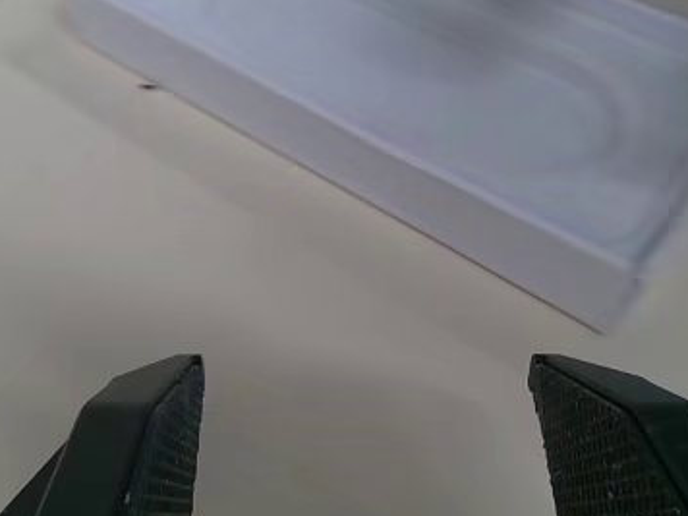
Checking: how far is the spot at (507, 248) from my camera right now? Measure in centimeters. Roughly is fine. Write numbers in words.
Seventeen centimetres.

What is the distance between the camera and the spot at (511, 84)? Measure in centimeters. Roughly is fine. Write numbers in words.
Twenty-two centimetres.

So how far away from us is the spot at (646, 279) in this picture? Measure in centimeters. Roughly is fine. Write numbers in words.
Seventeen centimetres.

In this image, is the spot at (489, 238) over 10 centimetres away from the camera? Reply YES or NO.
YES.

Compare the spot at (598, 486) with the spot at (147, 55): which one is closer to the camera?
The spot at (598, 486).

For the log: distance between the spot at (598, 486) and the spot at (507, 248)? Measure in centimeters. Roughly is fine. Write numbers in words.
Ten centimetres.

